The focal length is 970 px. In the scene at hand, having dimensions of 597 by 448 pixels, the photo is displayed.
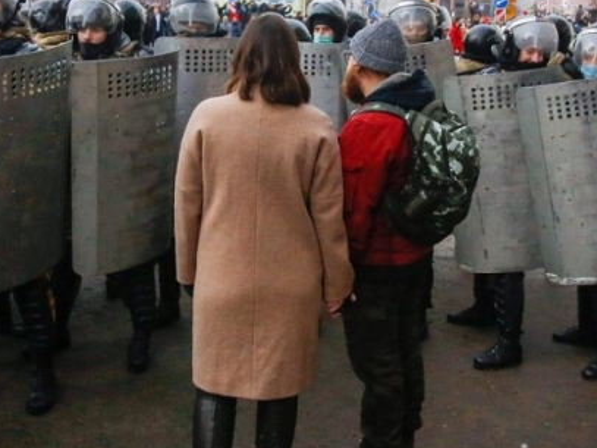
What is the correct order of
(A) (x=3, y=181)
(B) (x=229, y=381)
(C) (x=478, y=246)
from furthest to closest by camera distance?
1. (C) (x=478, y=246)
2. (A) (x=3, y=181)
3. (B) (x=229, y=381)

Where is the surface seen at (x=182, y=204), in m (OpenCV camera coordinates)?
(-0.38, -0.06, 3.22)

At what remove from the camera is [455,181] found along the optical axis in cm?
323

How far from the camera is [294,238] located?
321 centimetres

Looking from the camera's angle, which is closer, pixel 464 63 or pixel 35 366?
pixel 35 366

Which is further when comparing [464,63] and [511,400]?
[464,63]

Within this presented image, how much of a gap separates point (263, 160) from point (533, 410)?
87.1 inches

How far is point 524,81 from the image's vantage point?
16.3ft

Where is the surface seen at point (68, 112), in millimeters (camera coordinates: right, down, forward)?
(-1050, -510, 4430)

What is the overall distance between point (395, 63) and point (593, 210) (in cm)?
179

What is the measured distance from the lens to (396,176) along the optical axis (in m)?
3.29

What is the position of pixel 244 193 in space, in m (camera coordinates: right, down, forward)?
(-0.18, -0.10, 3.14)

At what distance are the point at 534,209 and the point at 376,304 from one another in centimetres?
178

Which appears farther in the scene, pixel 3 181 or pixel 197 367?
pixel 3 181

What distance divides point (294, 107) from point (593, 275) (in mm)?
2244

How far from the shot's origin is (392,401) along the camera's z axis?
141 inches

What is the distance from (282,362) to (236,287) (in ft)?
1.00

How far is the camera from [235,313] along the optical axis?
3.25 meters

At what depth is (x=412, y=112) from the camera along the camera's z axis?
3.30m

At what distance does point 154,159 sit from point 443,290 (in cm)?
262

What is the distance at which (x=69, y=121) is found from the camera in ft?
14.6

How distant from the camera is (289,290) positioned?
3.24 m

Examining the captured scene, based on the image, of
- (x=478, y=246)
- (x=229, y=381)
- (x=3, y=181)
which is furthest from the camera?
(x=478, y=246)
